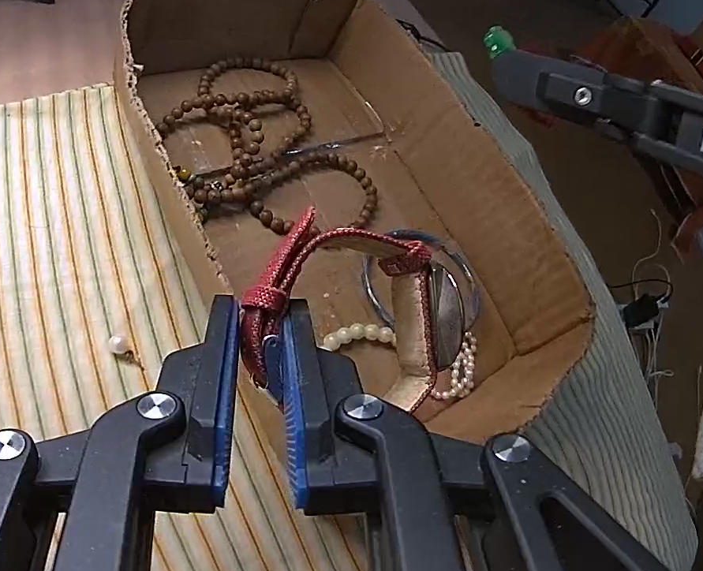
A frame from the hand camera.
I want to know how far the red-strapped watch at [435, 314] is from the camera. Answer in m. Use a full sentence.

The range from the camera to the red-strapped watch at [435, 314] is 0.135 meters.

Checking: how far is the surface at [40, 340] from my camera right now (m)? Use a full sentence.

The surface at [40, 340] appears at a camera distance of 0.173 meters.

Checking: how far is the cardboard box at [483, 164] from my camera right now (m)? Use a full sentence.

The cardboard box at [483, 164] has a depth from the camera of 0.271 meters.

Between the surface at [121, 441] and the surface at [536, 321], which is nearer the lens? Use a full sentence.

When the surface at [536, 321] and the surface at [121, 441] are compared by distance to the camera, the closer is the surface at [121, 441].

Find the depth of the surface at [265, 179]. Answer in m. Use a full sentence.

From the lens, the surface at [265, 179] is about 0.248 meters away.

